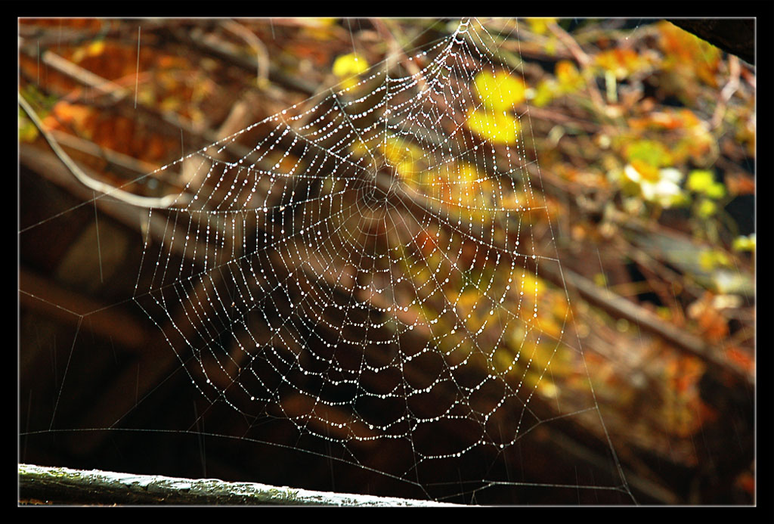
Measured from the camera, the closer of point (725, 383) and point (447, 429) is point (447, 429).
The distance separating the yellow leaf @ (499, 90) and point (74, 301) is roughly 0.42 meters.
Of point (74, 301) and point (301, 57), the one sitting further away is point (301, 57).
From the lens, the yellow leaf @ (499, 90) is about 0.80 meters away.
